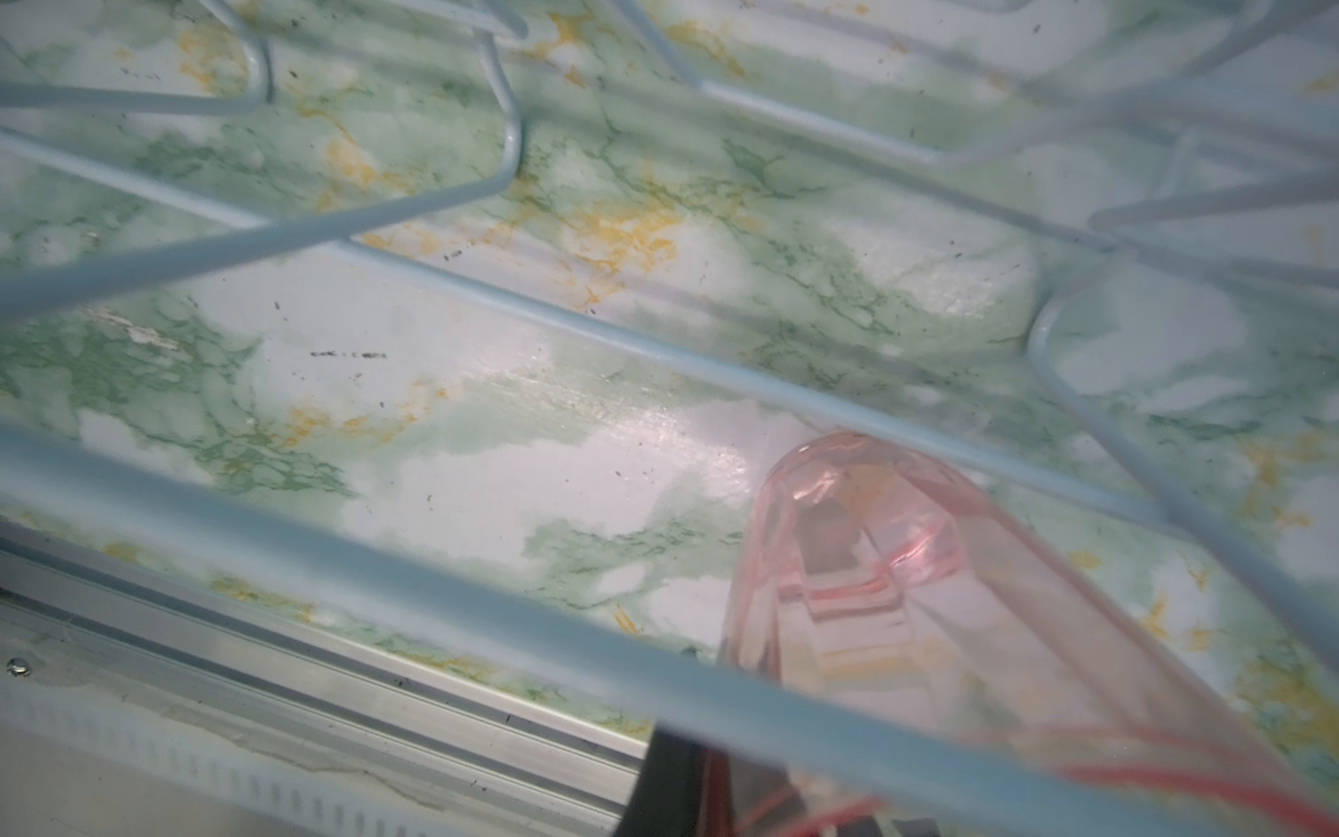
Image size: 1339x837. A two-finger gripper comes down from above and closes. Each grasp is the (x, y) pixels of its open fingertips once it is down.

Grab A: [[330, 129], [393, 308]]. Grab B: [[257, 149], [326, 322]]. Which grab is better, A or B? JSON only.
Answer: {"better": "B", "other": "slips"}

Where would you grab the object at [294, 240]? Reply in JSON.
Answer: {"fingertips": [[282, 183], [324, 285]]}

